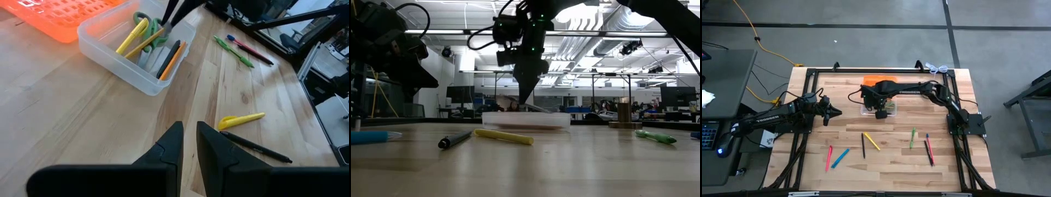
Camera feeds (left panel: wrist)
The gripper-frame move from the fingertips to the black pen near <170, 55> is 2.1 cm left, 2.3 cm up and 22.7 cm forward.
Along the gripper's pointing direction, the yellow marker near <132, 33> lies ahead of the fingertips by 21.1 cm.
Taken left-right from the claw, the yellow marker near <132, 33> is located 8.1 cm left.
